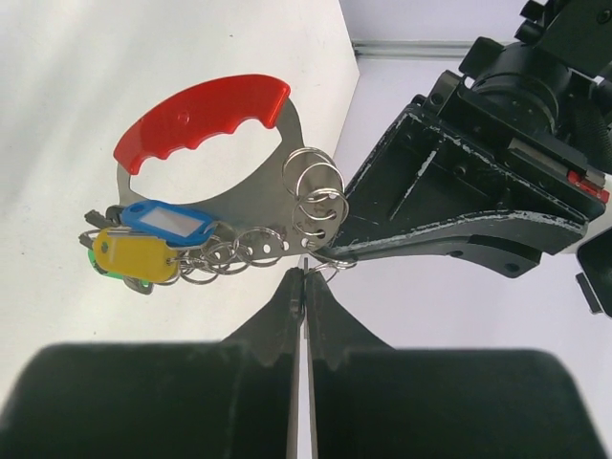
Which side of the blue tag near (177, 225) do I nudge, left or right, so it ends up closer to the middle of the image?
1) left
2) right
1

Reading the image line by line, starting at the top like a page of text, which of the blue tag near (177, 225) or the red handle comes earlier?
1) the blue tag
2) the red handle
2

